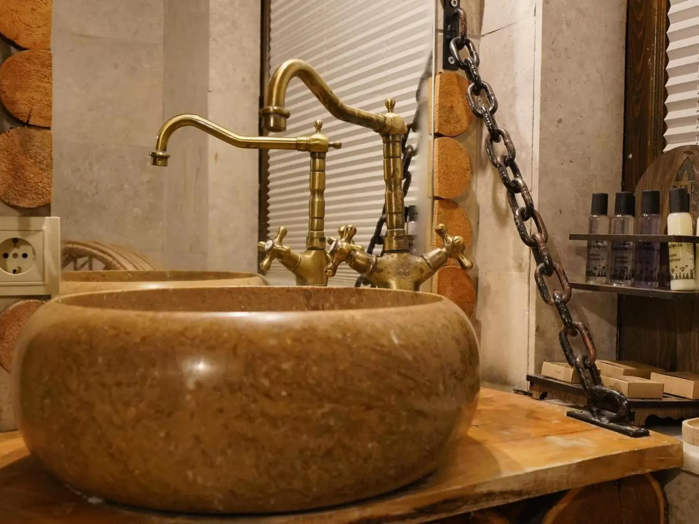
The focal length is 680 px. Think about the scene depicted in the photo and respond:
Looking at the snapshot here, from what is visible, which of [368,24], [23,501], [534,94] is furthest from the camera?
[368,24]

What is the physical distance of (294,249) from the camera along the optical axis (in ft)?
4.55

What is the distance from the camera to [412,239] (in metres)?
1.23

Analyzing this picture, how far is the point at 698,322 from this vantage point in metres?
1.03

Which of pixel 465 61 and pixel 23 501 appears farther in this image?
pixel 465 61

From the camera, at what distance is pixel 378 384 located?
52cm

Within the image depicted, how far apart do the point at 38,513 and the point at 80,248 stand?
60 cm

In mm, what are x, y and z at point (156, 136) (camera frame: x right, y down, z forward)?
(-336, -218, 1185)

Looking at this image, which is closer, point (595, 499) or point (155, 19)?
point (595, 499)

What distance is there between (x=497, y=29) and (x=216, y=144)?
1.85 feet

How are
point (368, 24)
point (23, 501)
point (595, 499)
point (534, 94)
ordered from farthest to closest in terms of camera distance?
point (368, 24) → point (534, 94) → point (595, 499) → point (23, 501)

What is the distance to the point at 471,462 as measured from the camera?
2.31 ft

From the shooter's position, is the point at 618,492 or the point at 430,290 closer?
the point at 618,492

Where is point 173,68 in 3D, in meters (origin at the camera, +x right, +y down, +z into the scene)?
(-0.31, -0.34, 1.20)

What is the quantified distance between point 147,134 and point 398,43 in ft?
1.60

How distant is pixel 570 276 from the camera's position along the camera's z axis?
45.8 inches

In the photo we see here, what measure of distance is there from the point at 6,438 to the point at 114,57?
0.67 meters

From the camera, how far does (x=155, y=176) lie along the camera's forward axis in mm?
1191

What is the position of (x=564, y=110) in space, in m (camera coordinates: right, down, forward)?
(0.36, -0.26, 1.14)

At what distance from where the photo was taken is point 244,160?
4.40 ft

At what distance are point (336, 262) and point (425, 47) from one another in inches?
19.1

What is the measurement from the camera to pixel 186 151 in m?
1.28

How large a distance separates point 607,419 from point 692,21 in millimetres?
664
